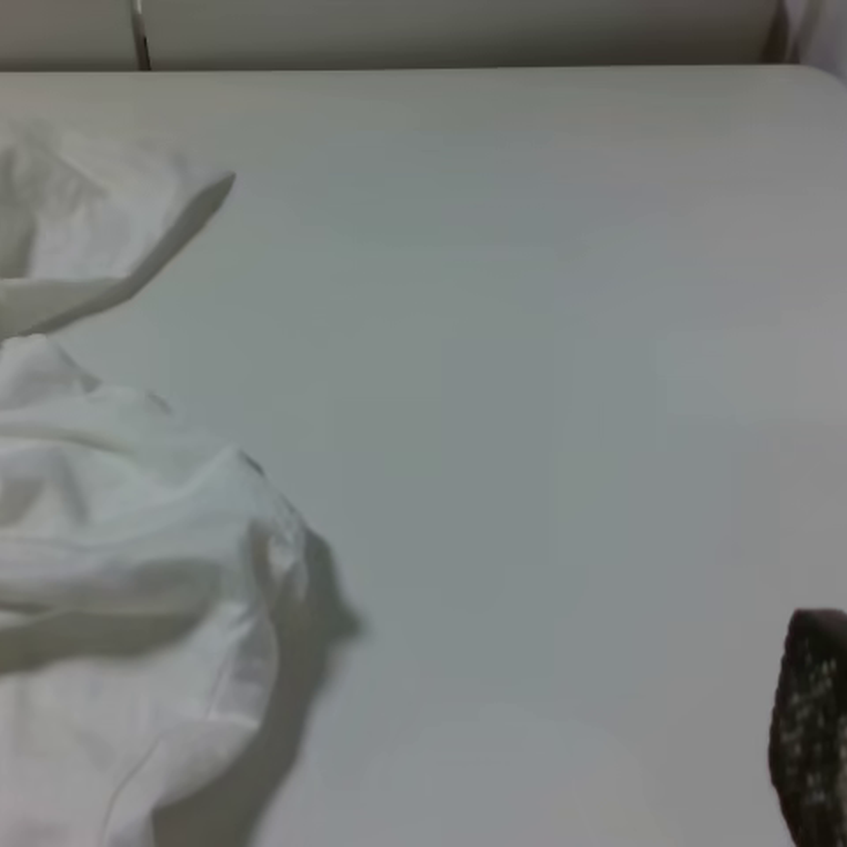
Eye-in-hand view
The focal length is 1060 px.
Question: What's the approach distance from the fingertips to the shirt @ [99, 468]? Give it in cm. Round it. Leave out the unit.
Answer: 29

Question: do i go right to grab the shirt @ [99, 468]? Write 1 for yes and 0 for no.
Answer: 0

